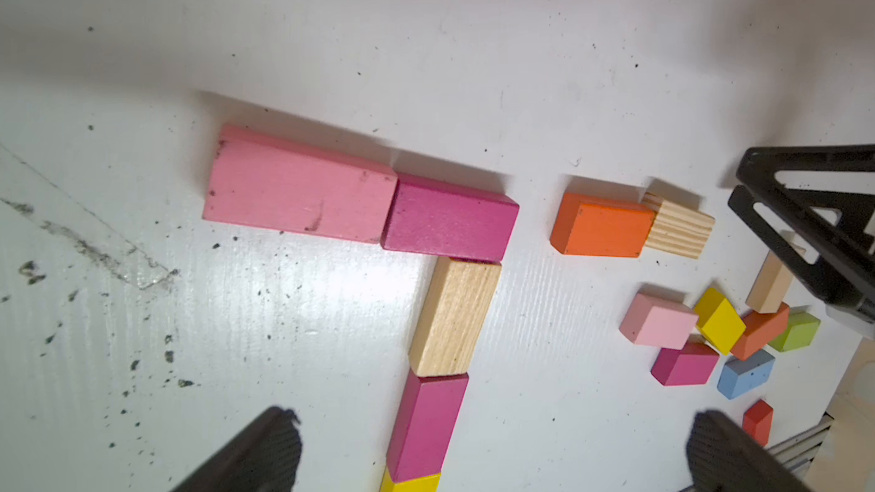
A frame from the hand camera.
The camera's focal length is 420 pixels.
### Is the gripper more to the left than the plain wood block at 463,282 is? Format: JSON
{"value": false}

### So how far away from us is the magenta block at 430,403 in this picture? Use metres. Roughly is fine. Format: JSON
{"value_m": 0.21}

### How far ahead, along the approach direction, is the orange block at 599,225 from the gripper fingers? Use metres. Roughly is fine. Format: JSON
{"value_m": 0.13}

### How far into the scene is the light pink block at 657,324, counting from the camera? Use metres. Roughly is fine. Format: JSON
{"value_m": 0.29}

